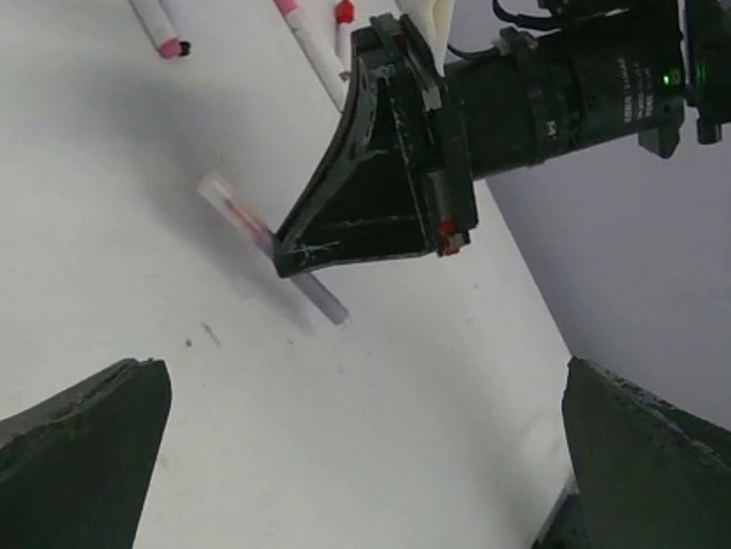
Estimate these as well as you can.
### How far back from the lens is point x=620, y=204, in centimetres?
73.9 centimetres

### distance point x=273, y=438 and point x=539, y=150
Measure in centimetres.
19.0 centimetres

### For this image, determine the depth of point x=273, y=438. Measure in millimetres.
341 millimetres

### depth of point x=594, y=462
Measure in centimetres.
12.7 centimetres

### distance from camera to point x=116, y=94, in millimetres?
356 millimetres

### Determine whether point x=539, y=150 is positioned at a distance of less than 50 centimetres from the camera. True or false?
true

